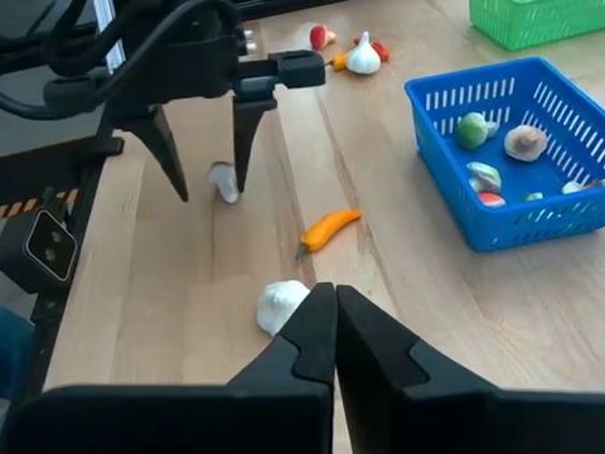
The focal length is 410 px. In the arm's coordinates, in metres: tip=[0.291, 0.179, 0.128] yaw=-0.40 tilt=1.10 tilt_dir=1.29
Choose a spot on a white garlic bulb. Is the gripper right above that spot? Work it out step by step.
White garlic bulb: at (281, 303)
Where the gripper would land: (380, 441)
Error right in the picture ≈ -0.047 m
Error up in the picture ≈ 0.072 m
Picture right, in the arm's axes = (cos(yaw), sin(yaw)) = (cos(-0.40), sin(-0.40)) = (0.921, -0.389)
Picture up, in the arm's axes = (-sin(yaw), cos(yaw)) = (0.389, 0.921)
Move = error right × picture right + error up × picture up = -0.047 × (0.921, -0.389) + 0.072 × (0.389, 0.921) = (-0.015, 0.085) m
Goal = tip + move = (0.291, 0.179) + (-0.015, 0.085) = (0.276, 0.264) m
Length of the move = √((-0.015)² + 0.085²) = 0.086 m
Lined up (within 0.02 m)? 0.086 ≥ 0.02, so no
